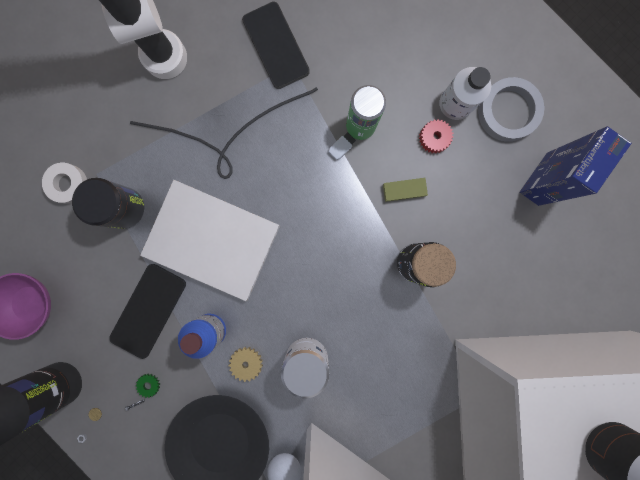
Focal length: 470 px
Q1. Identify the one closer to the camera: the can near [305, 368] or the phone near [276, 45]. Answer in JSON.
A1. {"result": "can"}

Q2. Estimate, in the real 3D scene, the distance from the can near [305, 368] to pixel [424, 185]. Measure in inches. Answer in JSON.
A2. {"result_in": 14.5}

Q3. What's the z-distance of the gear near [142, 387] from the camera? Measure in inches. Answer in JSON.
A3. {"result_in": 32.2}

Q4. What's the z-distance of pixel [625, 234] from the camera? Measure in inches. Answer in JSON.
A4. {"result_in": 32.8}

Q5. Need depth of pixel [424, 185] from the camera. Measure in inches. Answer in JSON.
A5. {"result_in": 32.1}

